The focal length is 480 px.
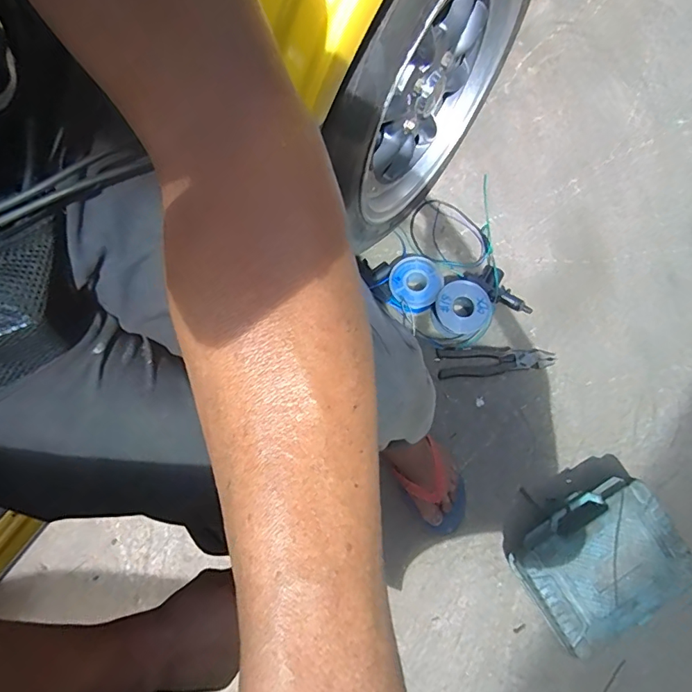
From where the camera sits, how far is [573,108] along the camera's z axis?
99.7 cm

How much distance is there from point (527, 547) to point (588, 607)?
0.12 meters

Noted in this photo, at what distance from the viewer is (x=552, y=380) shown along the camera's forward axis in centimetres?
86.5

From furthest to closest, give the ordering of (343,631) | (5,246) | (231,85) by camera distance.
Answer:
(5,246), (231,85), (343,631)

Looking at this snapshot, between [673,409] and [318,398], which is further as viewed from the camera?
[673,409]

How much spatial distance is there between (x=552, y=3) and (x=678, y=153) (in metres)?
0.45

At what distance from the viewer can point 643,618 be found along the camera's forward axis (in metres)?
0.71

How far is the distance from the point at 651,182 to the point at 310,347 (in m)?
1.09

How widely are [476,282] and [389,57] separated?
47.4 cm

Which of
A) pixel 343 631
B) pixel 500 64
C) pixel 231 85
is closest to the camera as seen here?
pixel 343 631

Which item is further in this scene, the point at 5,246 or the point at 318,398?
the point at 5,246

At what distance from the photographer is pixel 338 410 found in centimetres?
16.7

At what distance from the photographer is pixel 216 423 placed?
0.556 ft

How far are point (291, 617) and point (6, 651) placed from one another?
0.29m

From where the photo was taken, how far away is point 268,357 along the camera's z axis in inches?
6.45

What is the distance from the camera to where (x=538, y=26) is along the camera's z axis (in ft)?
3.48

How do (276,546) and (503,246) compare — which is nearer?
(276,546)

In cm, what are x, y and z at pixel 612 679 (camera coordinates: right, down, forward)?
(41.1, 51.3, 73.8)

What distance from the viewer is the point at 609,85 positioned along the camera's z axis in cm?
101.3

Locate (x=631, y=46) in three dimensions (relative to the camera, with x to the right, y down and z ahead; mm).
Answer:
(649, -680, 1052)

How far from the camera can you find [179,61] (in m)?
0.17

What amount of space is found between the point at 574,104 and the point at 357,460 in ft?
3.64

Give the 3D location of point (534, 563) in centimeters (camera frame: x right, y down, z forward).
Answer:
(28.6, 32.9, 72.4)
